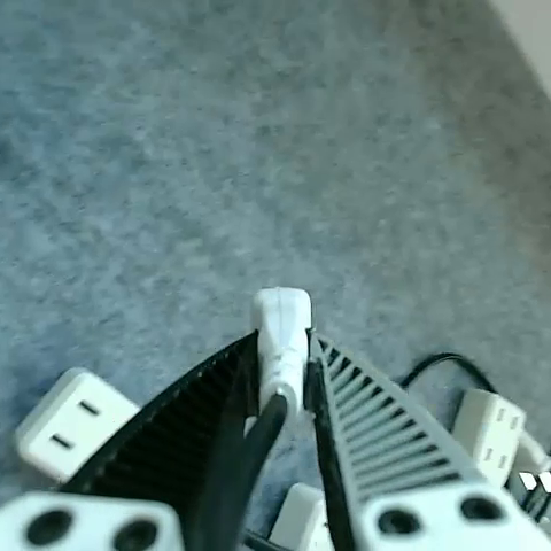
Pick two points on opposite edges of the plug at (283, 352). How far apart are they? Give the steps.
Real span ≈ 1.2 cm
Opposite edges: (258, 352), (308, 352)
Span in pixels = 308 - 258 = 50 px
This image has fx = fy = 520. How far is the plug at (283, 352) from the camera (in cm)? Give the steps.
Distance from the camera = focal length * real span / span in pixels = 520 * 1.2 / 50 = 12.5 cm
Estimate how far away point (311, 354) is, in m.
0.122
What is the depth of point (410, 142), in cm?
29.9
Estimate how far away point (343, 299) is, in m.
0.254
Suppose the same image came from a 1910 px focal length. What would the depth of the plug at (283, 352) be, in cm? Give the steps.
Distance from the camera = focal length * real span / span in pixels = 1910 * 1.2 / 50 = 45.8 cm
